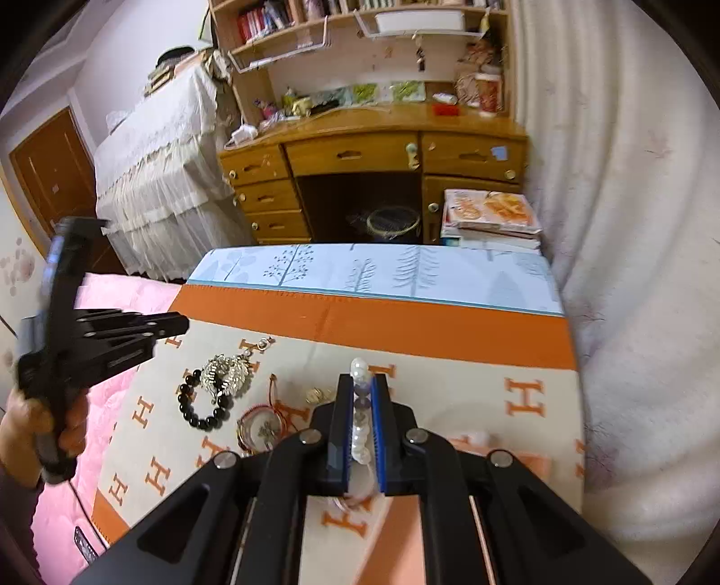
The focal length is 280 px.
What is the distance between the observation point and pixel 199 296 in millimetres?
451

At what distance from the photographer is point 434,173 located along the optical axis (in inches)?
32.17

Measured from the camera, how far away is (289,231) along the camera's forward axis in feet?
3.945

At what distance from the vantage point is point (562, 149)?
1.544ft

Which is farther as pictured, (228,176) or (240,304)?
(228,176)

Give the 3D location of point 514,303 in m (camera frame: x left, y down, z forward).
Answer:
(-0.208, -0.009, 0.334)

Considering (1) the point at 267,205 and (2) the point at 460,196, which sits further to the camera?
(1) the point at 267,205

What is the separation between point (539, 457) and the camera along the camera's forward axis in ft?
0.579

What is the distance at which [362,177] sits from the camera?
3.938 feet

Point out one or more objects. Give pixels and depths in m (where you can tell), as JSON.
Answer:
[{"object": "peach tray", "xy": [396, 540], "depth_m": 0.188}, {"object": "silver necklace", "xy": [227, 375]}, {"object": "white pearl bracelet", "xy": [360, 432]}, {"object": "wooden desk", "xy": [373, 166], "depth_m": 0.860}]

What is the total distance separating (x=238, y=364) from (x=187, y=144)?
1.187 m

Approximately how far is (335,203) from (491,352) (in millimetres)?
1163

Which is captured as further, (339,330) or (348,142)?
(348,142)

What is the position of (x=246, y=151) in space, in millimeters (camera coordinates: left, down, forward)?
(461, -636, 902)

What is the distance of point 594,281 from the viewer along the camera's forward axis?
37.3 cm

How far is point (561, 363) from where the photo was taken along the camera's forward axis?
10.47 inches

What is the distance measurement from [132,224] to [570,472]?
2114 millimetres

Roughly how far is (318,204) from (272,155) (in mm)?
332
